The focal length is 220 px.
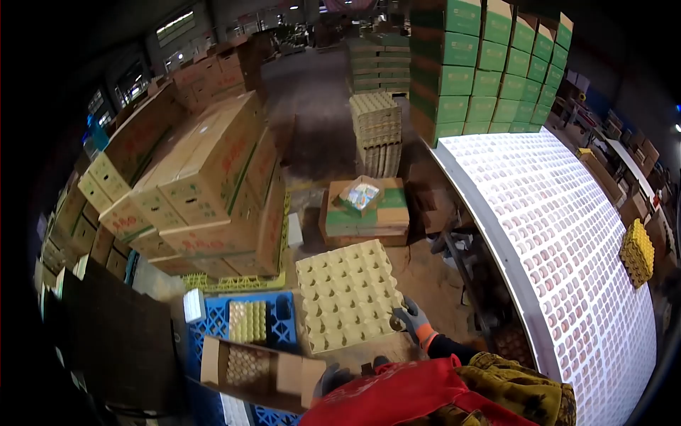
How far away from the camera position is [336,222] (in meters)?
1.35

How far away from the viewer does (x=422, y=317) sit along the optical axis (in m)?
0.49

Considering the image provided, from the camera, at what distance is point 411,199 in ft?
5.47

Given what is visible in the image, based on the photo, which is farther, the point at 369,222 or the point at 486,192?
the point at 369,222

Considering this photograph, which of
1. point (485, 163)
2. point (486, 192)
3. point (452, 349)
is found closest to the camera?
point (486, 192)

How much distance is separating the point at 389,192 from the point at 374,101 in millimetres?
681

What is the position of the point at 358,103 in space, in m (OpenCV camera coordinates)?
(-0.034, -0.821, 1.414)

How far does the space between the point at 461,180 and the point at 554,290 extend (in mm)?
686

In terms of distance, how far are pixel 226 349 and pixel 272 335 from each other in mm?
359

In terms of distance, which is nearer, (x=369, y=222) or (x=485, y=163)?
(x=485, y=163)

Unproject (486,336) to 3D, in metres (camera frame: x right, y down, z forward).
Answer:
(0.722, 0.687, 0.987)

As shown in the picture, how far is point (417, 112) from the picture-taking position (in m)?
1.15

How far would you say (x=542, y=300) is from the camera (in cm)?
55.7

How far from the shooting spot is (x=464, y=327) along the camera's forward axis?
1.31 metres

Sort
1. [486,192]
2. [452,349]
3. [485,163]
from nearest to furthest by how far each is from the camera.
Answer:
[486,192] < [485,163] < [452,349]

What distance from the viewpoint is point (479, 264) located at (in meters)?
1.52

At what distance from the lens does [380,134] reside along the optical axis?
1.49 m

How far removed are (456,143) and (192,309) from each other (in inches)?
87.22

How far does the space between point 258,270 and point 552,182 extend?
202.6 cm

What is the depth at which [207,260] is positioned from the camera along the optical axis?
124.5 centimetres

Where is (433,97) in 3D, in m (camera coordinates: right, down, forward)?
(0.349, -0.598, 0.919)

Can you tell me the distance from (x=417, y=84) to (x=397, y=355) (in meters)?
1.64
